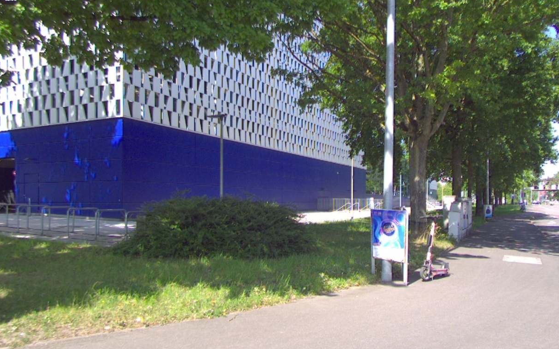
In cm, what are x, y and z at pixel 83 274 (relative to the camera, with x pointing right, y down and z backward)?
(-333, 164, -762)

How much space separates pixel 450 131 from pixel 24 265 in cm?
2078

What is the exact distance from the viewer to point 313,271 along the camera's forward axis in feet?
26.6

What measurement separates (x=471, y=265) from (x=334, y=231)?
7.41m

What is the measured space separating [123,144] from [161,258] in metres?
13.4

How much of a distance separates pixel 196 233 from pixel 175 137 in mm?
15711

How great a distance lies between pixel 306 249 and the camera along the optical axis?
1083cm

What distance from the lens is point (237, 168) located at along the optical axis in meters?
30.9

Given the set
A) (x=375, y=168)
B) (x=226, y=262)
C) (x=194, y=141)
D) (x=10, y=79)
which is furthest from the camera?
(x=194, y=141)

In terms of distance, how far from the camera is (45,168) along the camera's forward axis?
79.3ft

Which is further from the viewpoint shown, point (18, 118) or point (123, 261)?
point (18, 118)

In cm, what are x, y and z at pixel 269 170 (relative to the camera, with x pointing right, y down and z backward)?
(-79, -28, -3489)

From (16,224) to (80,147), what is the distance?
6547 millimetres

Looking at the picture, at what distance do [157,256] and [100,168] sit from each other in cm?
1332

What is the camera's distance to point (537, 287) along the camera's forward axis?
314 inches

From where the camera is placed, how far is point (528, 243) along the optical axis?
1644 cm

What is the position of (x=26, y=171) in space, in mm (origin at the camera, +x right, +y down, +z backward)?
(-13938, -172, -24909)

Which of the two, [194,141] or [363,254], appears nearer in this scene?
[363,254]

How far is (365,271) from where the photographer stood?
27.1ft

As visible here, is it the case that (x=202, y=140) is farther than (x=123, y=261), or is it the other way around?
(x=202, y=140)

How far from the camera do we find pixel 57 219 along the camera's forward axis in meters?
21.3

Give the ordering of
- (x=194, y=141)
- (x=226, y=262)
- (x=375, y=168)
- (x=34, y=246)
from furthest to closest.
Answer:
(x=194, y=141) → (x=375, y=168) → (x=34, y=246) → (x=226, y=262)

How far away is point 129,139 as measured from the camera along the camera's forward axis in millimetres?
22114
